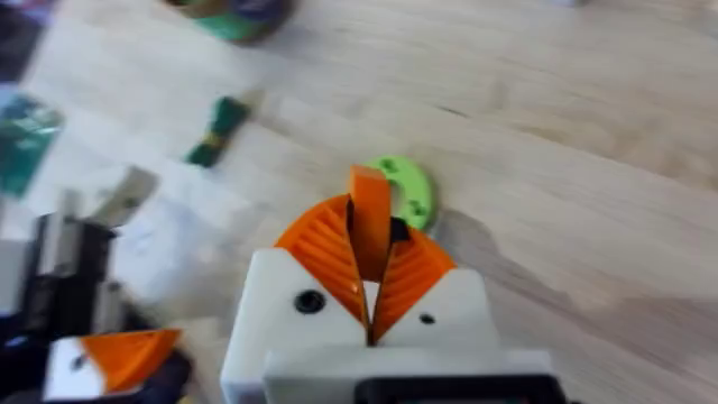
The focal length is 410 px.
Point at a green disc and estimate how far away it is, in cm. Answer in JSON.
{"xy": [399, 168], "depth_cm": 40.0}
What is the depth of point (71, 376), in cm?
28.5
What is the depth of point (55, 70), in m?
0.725
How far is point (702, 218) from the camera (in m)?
0.311
